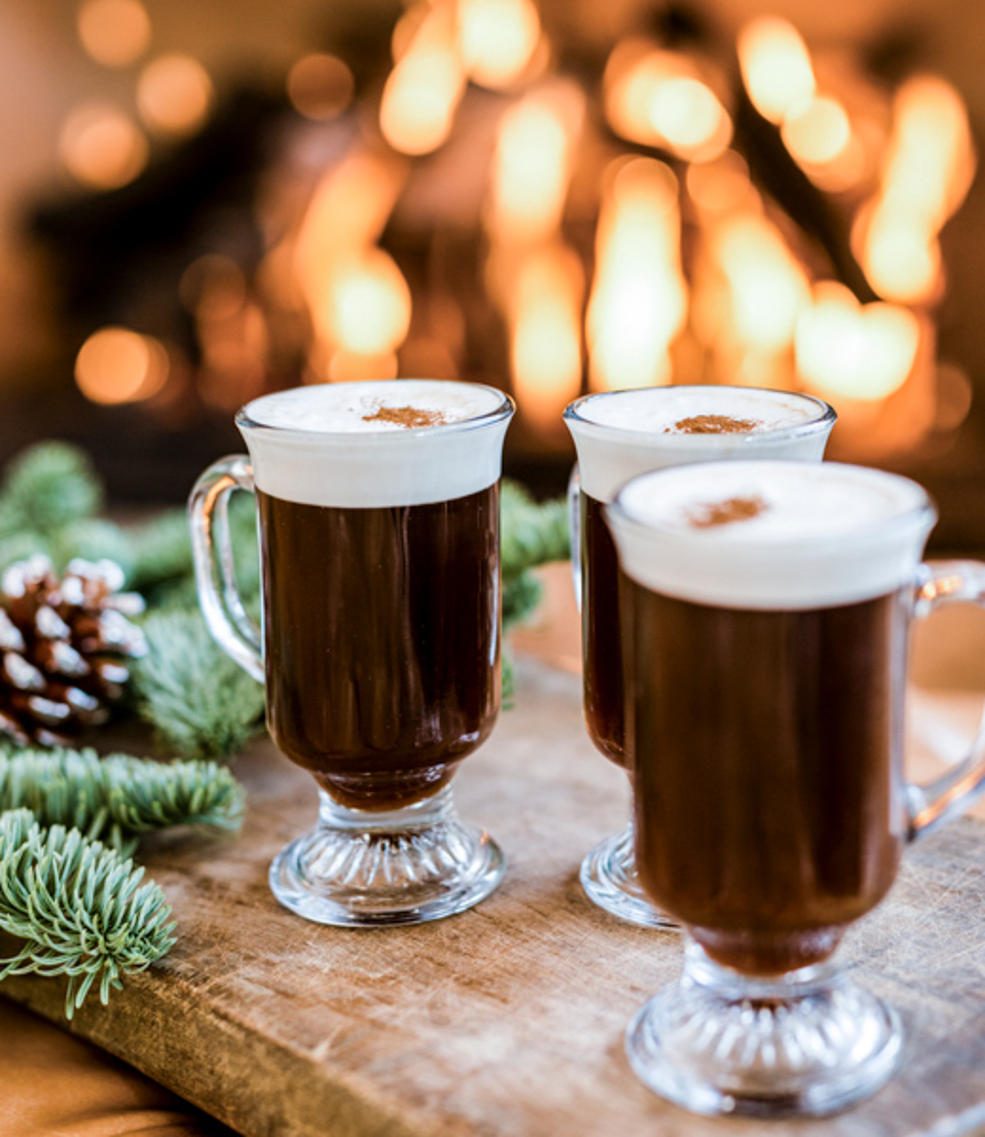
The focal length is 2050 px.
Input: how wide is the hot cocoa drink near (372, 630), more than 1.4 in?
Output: yes
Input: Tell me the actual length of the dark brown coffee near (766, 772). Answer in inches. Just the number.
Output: 3.4
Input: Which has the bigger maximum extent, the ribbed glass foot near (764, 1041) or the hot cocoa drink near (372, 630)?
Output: hot cocoa drink
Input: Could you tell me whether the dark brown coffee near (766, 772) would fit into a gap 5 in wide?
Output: yes
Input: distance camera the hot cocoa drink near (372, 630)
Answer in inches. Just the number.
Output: 22.7
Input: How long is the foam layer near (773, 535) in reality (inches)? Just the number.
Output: 2.9
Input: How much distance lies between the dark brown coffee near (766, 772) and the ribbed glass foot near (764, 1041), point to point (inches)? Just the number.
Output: 3.0
